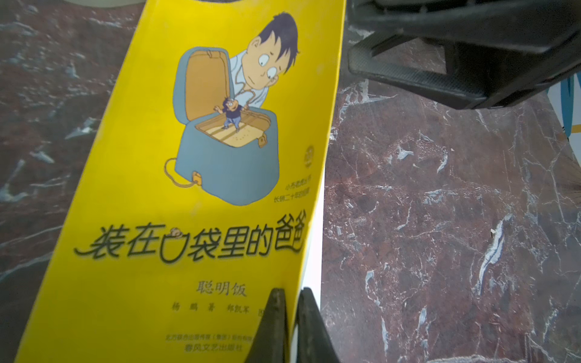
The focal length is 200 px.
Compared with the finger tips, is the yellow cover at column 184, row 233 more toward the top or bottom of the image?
top
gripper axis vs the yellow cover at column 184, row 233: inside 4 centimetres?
no
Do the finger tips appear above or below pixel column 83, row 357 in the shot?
above
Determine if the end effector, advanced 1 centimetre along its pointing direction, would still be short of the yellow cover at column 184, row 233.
yes
